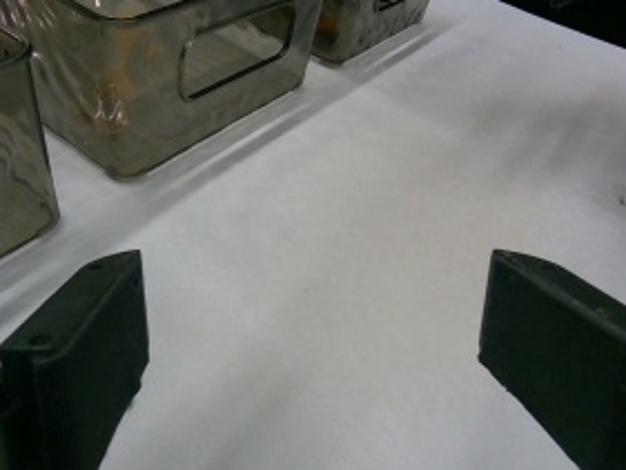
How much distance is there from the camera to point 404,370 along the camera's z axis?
18.6 centimetres

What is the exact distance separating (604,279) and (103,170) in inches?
9.83

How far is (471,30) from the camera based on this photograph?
1.479 ft

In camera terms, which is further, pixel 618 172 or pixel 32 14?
pixel 618 172

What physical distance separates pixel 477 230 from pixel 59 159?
209mm

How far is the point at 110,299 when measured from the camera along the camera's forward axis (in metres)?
0.079

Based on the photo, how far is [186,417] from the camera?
0.154 m

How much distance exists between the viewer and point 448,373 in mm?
190

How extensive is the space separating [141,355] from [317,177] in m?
0.173

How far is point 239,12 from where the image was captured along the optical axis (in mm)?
217

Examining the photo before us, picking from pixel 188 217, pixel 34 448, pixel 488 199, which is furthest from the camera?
pixel 488 199

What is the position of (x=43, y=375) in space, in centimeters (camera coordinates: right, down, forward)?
(-3.6, 1.9, 6.2)

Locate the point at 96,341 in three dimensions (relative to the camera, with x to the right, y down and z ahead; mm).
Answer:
(-34, 17, 74)

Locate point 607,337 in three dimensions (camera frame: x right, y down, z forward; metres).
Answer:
(0.041, 0.014, 0.070)

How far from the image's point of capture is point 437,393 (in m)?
0.182

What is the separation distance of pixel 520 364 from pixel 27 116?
15.8 cm

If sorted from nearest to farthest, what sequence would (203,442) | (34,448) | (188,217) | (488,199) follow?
(34,448)
(203,442)
(188,217)
(488,199)

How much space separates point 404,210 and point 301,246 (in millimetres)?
63

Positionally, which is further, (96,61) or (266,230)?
(266,230)

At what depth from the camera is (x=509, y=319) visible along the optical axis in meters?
0.090

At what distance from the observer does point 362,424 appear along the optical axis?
0.167m

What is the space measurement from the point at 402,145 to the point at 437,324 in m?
0.126

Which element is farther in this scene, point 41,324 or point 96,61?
point 96,61
